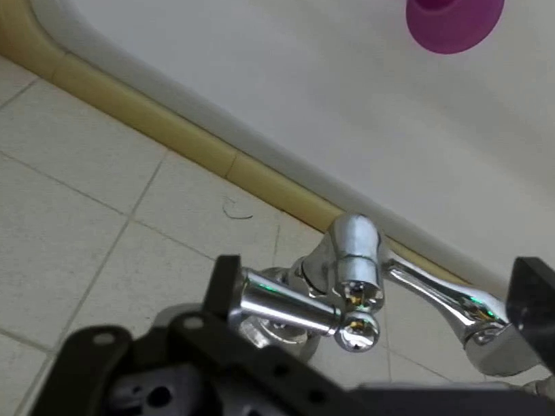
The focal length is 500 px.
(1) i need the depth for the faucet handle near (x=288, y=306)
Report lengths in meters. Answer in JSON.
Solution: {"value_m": 0.228}
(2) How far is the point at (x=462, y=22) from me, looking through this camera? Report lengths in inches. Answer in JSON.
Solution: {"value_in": 16.2}
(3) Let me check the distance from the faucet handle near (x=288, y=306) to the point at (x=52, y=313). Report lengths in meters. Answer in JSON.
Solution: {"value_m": 0.129}
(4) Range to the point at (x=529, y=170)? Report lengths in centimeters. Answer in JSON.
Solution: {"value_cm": 57.6}
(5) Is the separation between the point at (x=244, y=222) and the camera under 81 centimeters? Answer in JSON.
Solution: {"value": true}
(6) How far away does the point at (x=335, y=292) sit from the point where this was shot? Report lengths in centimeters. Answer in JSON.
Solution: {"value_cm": 25.3}
